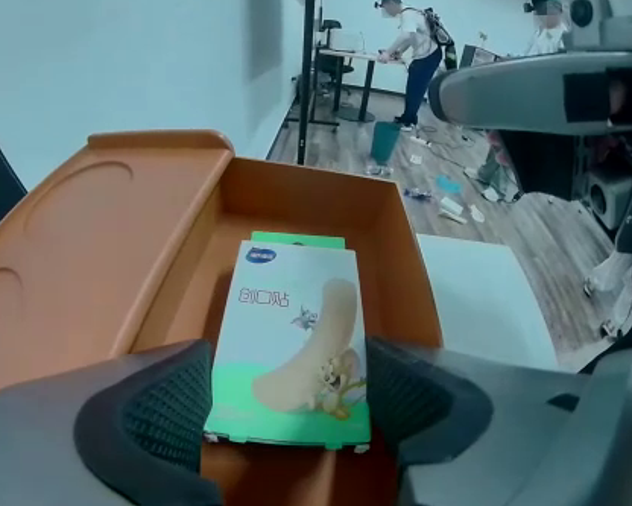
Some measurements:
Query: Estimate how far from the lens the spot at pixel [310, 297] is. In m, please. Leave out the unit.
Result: 0.111
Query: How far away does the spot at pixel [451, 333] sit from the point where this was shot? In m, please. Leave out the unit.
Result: 0.161
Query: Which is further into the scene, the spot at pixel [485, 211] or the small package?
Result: spot at pixel [485, 211]
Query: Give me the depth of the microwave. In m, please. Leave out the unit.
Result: can't see any microwave
